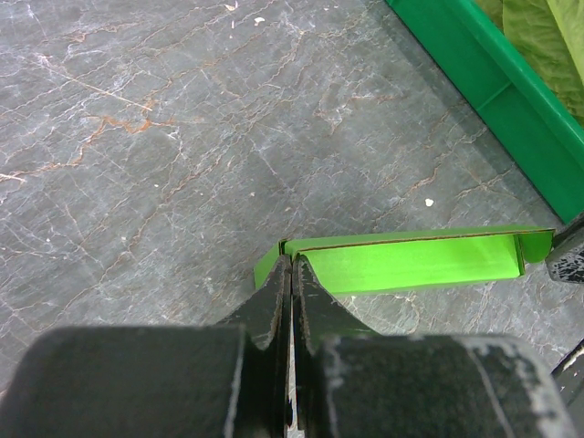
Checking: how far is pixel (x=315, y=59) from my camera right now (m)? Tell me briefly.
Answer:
Depth: 0.29m.
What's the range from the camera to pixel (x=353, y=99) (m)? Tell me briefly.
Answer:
Looks like 0.29m.
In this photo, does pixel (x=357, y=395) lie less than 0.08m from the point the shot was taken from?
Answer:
yes
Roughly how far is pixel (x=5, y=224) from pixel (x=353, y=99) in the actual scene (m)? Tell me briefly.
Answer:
0.25m or so.
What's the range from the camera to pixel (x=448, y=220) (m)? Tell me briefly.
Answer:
Depth: 0.28m.
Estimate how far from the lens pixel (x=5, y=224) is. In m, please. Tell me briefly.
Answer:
0.21m or so.
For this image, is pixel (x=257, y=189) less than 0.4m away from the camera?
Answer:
yes
